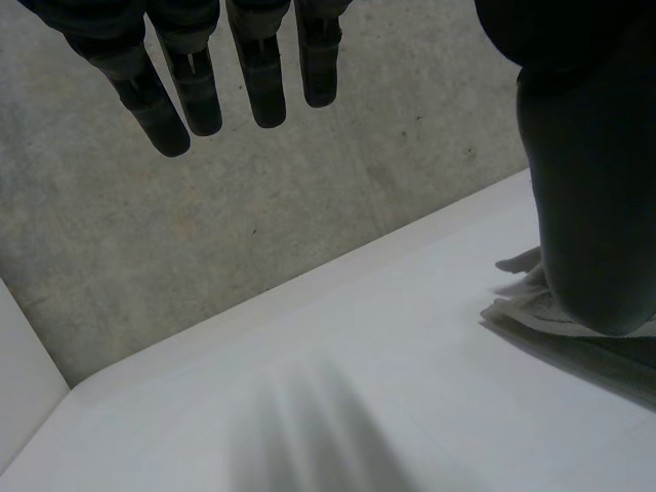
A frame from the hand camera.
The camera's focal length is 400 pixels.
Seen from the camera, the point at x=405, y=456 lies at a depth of 22 cm.
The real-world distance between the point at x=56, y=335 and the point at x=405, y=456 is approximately 61 cm.
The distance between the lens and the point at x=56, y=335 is 61 cm.
